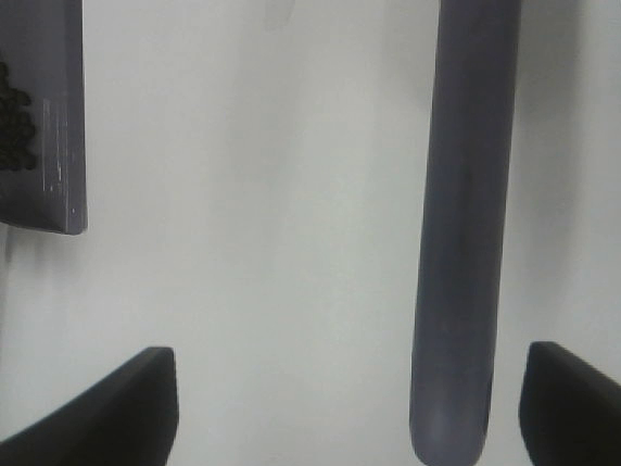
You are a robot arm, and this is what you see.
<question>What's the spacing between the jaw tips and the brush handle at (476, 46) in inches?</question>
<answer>Roughly 4.4 inches.</answer>
